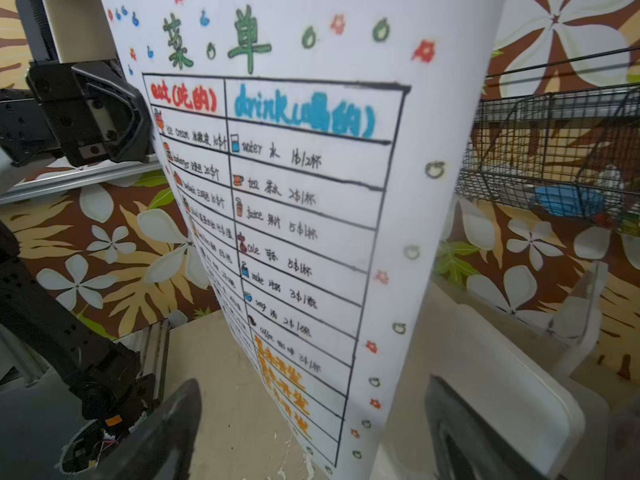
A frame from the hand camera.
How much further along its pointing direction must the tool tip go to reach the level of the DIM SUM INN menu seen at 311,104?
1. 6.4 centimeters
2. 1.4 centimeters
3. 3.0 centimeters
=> 3
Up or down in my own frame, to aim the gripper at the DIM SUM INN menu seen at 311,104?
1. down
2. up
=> 2
